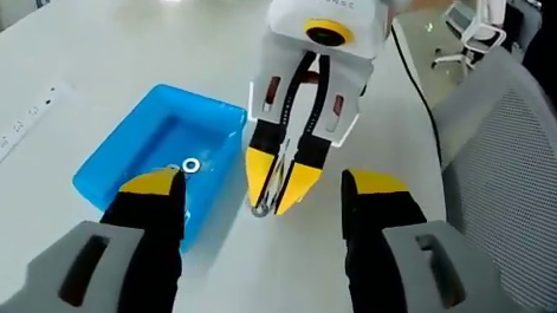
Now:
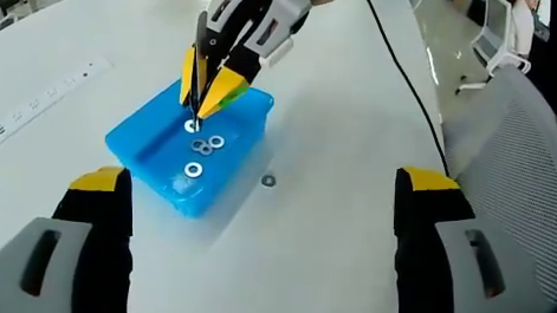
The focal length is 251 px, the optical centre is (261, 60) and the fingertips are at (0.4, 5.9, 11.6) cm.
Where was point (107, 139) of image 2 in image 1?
[75, 180]
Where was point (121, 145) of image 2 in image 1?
[91, 184]
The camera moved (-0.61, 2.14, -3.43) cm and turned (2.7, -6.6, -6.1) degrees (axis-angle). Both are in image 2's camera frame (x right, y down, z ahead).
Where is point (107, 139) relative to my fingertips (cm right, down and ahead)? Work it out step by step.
Same point in image 1: (75, 180)
Lens distortion: too large to triangulate
Depth ≈ 21.1 cm
Right of the camera ≈ -15.8 cm
Down from the camera ≈ 8.2 cm
Offset = (right, down, depth) - fingertips = (-15.8, 8.2, 21.1) - (0.4, 5.9, 11.6) = (-16.2, 2.3, 9.5) cm
Between the fingers? no
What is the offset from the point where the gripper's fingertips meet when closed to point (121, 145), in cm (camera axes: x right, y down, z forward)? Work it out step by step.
Same point in image 1: (91, 184)
Lens distortion: too large to triangulate
Depth ≈ 23.1 cm
Right of the camera ≈ -15.3 cm
Down from the camera ≈ 9.4 cm
Offset = (right, down, depth) - fingertips = (-15.3, 9.4, 23.1) - (0.4, 5.9, 11.6) = (-15.7, 3.5, 11.5) cm
Between the fingers? no
